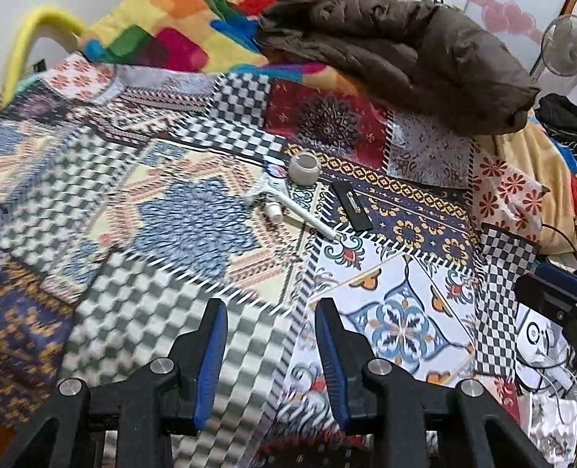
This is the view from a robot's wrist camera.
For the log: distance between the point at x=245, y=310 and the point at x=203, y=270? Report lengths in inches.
approx. 2.2in

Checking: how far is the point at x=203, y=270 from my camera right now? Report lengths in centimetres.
approx. 28.2cm

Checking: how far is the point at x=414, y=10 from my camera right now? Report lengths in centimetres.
approx. 36.4cm

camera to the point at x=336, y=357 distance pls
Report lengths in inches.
approx. 3.3in

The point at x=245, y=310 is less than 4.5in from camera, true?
no

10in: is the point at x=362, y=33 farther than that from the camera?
yes

